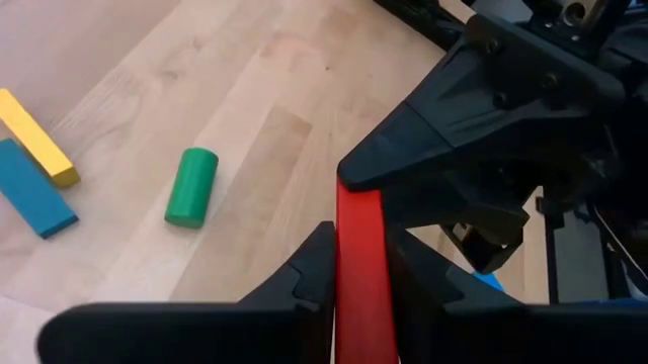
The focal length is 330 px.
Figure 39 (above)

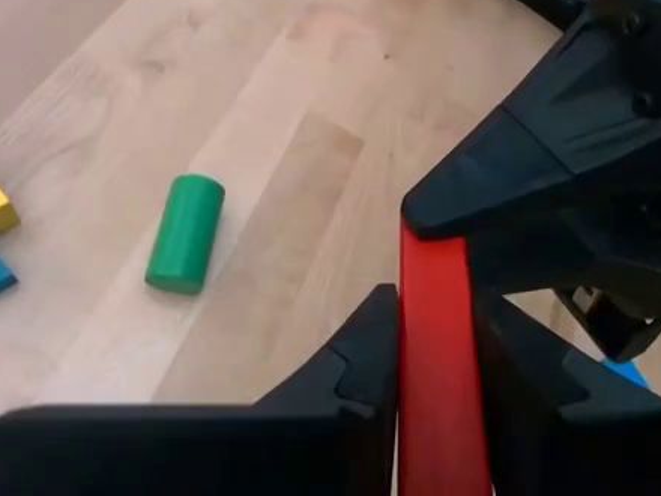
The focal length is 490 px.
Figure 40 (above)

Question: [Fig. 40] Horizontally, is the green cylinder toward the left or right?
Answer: left

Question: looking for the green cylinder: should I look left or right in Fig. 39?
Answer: left

